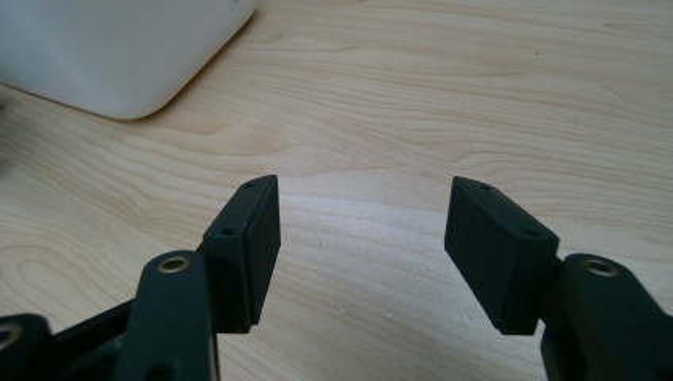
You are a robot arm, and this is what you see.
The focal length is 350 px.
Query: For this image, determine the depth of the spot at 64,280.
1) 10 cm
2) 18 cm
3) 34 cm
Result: 2
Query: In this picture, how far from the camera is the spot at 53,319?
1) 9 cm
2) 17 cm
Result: 2
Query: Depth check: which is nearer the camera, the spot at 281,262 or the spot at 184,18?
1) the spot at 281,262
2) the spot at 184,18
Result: 1
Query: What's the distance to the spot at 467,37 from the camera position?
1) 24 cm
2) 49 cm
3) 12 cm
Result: 1
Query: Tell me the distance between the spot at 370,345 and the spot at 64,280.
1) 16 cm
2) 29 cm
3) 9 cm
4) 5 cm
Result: 1
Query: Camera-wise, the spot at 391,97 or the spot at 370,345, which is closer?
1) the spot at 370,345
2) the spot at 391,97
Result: 1
